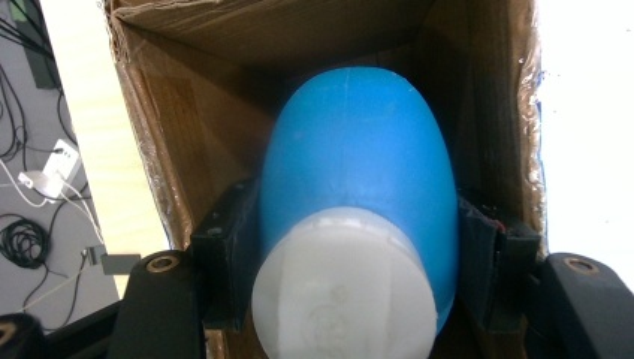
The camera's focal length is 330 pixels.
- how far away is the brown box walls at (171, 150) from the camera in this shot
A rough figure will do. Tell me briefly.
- Roughly 4 inches from the viewpoint.
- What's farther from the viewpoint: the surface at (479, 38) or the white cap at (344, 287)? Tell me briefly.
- That would be the surface at (479, 38).
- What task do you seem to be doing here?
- Gripping a bottle over a box
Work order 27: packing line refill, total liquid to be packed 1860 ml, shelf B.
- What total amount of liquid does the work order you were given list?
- The work order lists 1860 ml of liquid.
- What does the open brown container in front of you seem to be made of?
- Cardboard
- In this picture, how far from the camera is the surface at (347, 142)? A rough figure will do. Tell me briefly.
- About 3 inches.
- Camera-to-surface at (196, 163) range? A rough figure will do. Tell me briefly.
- The surface at (196, 163) sits about 4 inches away.
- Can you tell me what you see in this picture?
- My black gripper fingers are on either side of a blue bottle with a white cap, above an open cardboard box, with cables on the grey floor to the left.
